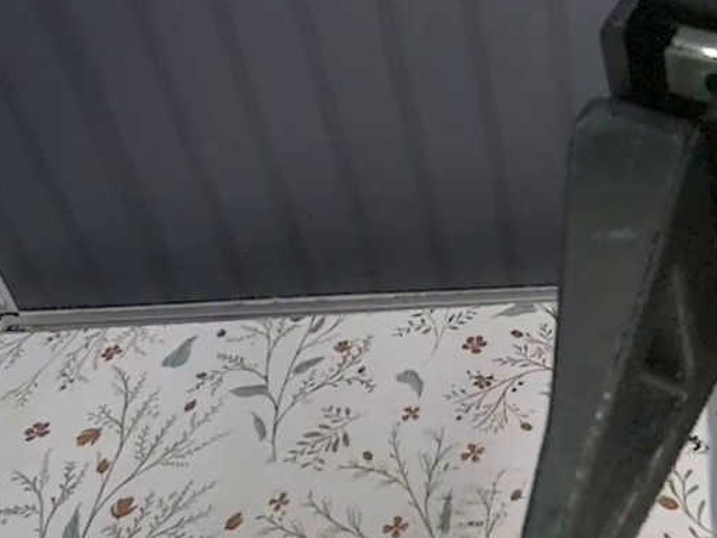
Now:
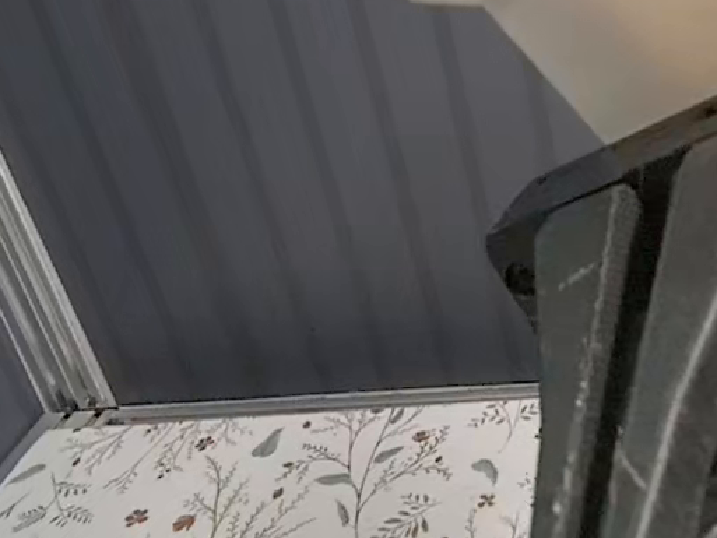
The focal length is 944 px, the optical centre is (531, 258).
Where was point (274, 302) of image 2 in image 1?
[185, 202]
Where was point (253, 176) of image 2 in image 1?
[158, 66]
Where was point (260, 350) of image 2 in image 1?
[172, 252]
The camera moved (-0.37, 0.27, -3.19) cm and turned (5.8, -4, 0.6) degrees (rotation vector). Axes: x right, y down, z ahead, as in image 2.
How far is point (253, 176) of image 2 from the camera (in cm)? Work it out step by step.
Match in image 1: (158, 66)
Lens distortion: small, but non-square pixels can throw off triangulation
Depth by eye ≈ 72.3 cm
